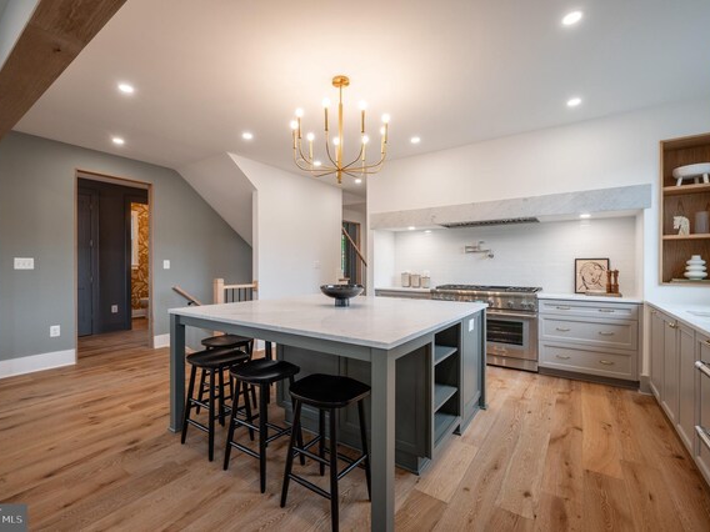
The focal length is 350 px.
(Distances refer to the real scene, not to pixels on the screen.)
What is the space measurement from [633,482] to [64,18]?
12.3ft

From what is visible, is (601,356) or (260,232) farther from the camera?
(260,232)

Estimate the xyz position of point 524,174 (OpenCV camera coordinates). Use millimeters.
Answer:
(1909, -1043, 3996)

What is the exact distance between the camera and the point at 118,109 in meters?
3.16

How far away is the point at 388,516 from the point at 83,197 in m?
6.88

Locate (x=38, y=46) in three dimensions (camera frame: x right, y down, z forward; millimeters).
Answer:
(-1684, -1164, 1760)

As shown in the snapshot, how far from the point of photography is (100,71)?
8.32 ft

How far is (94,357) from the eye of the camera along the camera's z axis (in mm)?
4383

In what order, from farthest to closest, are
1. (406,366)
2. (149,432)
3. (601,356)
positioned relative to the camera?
1. (601,356)
2. (149,432)
3. (406,366)

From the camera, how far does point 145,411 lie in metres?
2.77

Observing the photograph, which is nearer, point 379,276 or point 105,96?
point 105,96

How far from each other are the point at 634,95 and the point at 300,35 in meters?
2.95

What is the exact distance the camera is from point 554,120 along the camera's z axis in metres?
3.64

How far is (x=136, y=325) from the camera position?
692cm

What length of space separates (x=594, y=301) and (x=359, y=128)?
2978mm

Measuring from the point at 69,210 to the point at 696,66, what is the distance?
6.29 metres

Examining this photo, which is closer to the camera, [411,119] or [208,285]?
[411,119]

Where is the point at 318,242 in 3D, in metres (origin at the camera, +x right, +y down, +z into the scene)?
(-0.64, -0.40, 5.88)

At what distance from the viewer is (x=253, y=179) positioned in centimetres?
475

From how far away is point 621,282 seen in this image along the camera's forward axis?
3851 millimetres

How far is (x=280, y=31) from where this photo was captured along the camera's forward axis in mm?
2150

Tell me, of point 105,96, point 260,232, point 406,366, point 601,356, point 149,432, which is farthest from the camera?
point 260,232

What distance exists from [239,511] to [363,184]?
5257 millimetres
